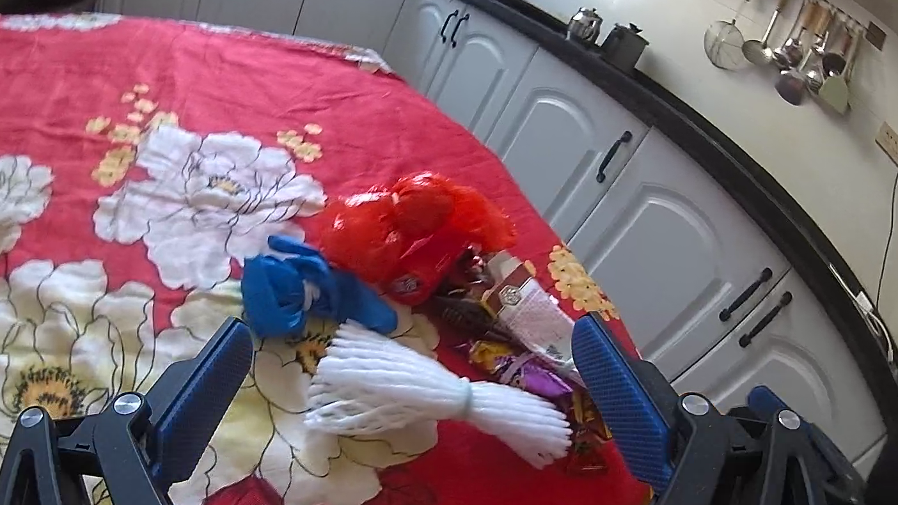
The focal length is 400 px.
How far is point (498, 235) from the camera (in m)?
0.254
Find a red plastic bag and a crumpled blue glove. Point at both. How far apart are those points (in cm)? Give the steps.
Red plastic bag: pixel (413, 224), depth ≈ 24.4 cm
Crumpled blue glove: pixel (305, 288), depth ≈ 20.8 cm
Gap across the image ≈ 6.9 cm
Depth gap = 24.4 - 20.8 = 3.6 cm
Straight-line distance = sqrt(gap across the image^2 + depth gap^2) = sqrt(6.9^2 + 3.6^2) = 7.8 cm
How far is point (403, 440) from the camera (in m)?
0.180
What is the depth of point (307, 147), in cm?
34.6
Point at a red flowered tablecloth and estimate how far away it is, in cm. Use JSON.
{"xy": [87, 77], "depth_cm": 29.0}
